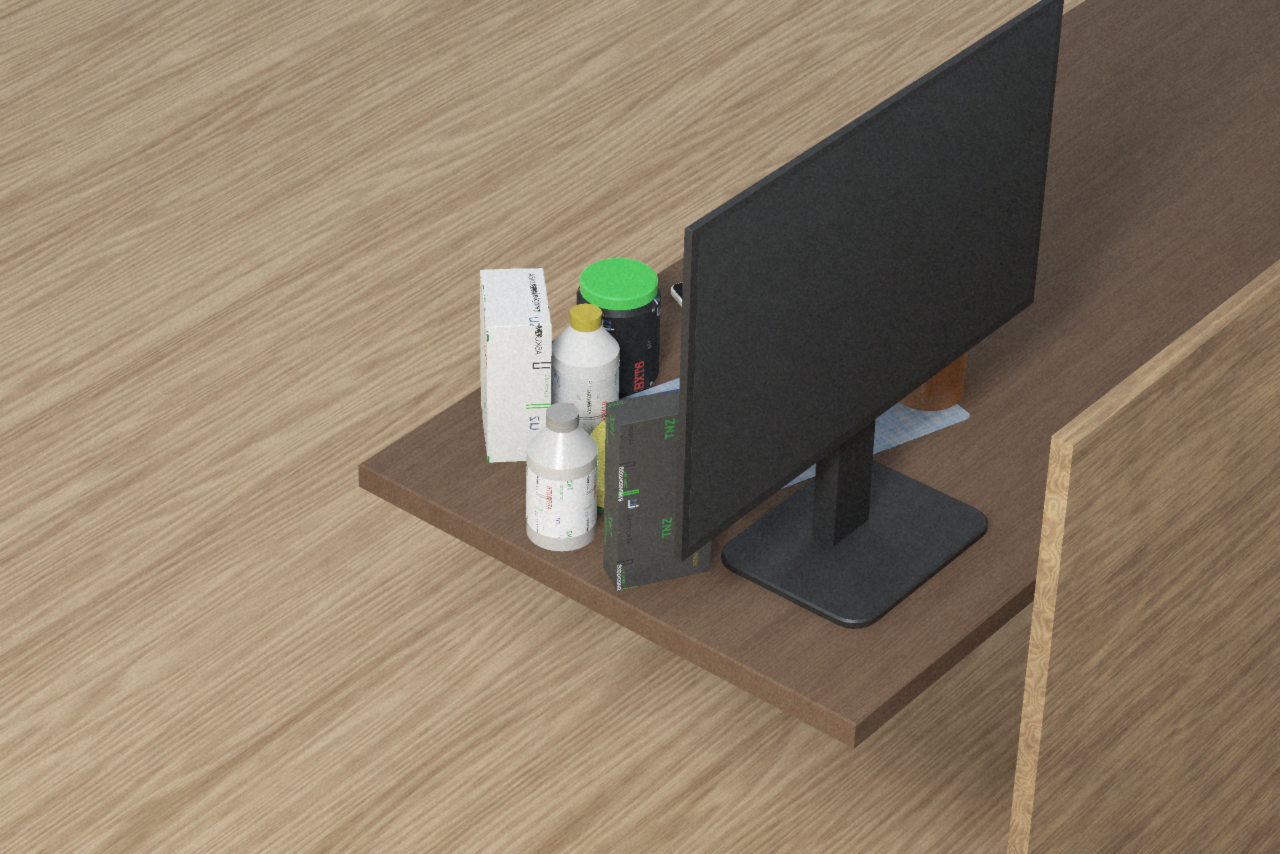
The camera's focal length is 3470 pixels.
Query: how far away is point x=737, y=574 from the camera in this shot
I need it in metres. Tell me briefly.
Result: It's 3.17 meters away.
Query: how far away is the bottle located at x=585, y=366 from the camera in this shot
I need it in metres. Tell me briefly.
Result: It's 3.28 meters away.
Query: how far away is the box located at x=514, y=359 from the camera in this shot
I need it in metres. Tell me briefly.
Result: It's 3.24 meters away.
Query: how far away is the monitor located at x=859, y=324 from the camera in this shot
I need it in metres. Tell me briefly.
Result: It's 3.05 meters away.
Query: how far away is the jar located at x=627, y=316 from the camera in this shot
I need it in metres. Tell me briefly.
Result: It's 3.35 meters away.
Query: how far away is point x=1079, y=73 from the camera in this shot
I need it in metres. Tell me briefly.
Result: It's 3.96 meters away.
Query: Of the two, point x=614, y=269 and point x=293, y=383, which is closest to the camera? Tell me briefly.
Result: It looks like point x=614, y=269 is nearer.
Query: Camera-to-point x=833, y=553 range? I need it in metres. Tell me briefly.
Result: It's 3.19 meters away.
